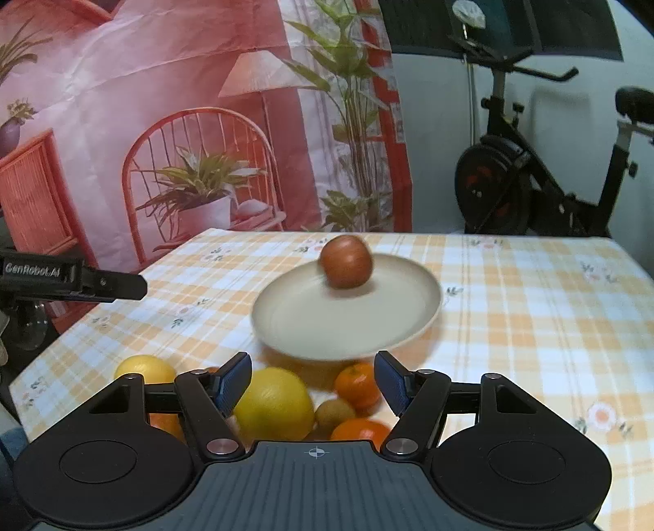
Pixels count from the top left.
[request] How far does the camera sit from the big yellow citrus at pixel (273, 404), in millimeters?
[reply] I'd say 180 millimeters.
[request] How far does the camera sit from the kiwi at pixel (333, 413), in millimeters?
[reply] I'd say 194 millimeters.
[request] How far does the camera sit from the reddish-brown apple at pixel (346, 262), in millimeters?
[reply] I'd say 336 millimeters.
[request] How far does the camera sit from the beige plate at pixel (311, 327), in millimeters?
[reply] I'd say 311 millimeters.
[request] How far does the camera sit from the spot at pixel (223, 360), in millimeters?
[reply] I'd say 296 millimeters.
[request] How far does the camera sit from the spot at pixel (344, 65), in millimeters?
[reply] I'd say 751 millimeters.
